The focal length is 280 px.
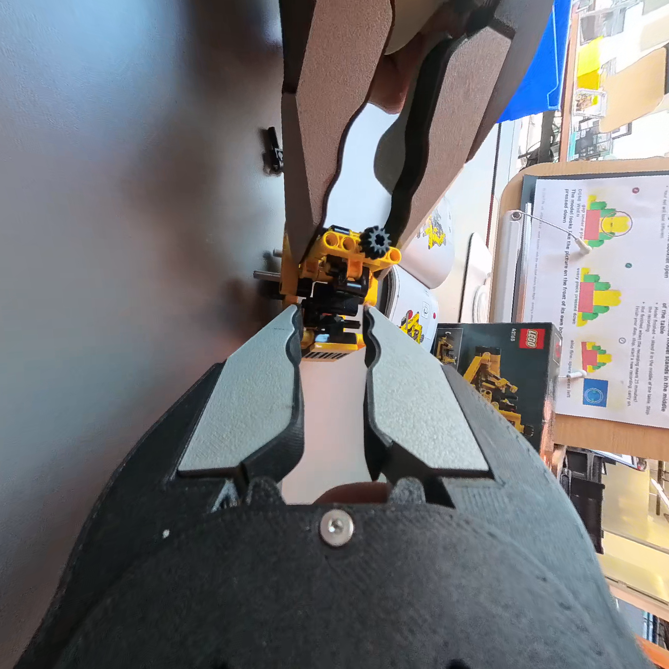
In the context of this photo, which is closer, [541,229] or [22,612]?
[22,612]

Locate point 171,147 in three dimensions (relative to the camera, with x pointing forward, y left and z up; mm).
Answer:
(127, 74, 85)

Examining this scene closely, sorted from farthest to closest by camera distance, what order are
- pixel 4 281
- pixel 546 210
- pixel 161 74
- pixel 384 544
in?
pixel 546 210 → pixel 161 74 → pixel 4 281 → pixel 384 544

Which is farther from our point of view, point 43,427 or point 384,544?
point 43,427

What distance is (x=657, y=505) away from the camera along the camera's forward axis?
3.87 metres

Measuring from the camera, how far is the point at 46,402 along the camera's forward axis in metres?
0.10

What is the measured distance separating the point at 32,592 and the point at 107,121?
0.18 meters

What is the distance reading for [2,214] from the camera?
0.09 meters

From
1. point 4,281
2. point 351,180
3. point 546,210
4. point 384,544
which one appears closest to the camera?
point 384,544

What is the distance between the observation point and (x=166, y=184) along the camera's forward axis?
127mm

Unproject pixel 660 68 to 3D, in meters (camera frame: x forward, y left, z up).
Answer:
(1.353, -1.571, 1.282)

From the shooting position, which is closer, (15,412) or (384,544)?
(384,544)

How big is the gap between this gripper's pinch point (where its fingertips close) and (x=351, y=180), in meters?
0.13

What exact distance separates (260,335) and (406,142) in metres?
0.11

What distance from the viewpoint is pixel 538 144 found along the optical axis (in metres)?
1.66

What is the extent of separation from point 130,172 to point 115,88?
1.21 inches

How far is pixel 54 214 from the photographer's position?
0.10 metres

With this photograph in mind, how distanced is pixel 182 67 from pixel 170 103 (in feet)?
0.06

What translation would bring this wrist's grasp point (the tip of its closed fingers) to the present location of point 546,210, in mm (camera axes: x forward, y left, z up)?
(190, -259, 138)

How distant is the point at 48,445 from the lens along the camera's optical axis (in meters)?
0.10

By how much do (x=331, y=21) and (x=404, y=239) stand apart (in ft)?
0.26

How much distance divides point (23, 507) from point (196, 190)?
142mm

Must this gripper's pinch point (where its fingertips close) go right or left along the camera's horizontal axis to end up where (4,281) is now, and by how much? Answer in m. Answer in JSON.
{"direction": "left", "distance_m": 0.109}

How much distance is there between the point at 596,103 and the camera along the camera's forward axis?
1.59m

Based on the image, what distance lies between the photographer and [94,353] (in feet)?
0.36

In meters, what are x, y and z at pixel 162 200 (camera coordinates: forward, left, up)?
(0.126, 0.077, 0.060)

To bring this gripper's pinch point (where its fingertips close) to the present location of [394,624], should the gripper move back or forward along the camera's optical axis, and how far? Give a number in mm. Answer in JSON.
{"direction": "back", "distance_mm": 113}
